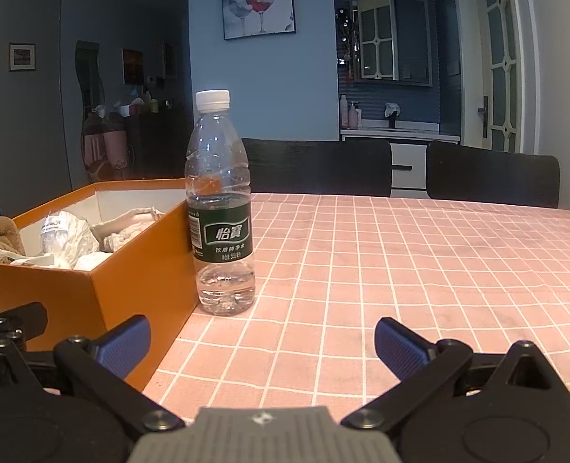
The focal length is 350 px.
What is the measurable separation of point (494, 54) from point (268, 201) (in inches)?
67.58

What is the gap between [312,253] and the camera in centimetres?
51.7

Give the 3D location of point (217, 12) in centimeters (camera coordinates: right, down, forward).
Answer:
(-40.1, -136.0, 183.4)

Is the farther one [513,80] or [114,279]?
[513,80]

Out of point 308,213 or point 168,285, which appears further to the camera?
point 308,213

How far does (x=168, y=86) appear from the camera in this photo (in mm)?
3811

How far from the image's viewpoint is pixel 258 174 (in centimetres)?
88.6

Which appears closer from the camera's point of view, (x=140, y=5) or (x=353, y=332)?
(x=353, y=332)

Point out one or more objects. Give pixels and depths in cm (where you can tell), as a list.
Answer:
- clear plastic water bottle [218,206]
- bench [432,271]: 44.6 cm

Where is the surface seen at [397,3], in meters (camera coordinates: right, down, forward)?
(0.868, -1.714, 2.136)

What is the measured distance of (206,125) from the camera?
0.31 m

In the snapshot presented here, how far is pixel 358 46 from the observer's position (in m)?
2.30

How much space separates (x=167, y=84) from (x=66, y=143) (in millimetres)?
1830

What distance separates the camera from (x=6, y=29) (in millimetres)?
1461

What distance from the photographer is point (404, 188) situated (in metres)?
2.12

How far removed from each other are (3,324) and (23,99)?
2.58 m

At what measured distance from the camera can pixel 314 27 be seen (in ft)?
5.92

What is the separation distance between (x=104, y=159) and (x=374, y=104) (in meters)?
2.27
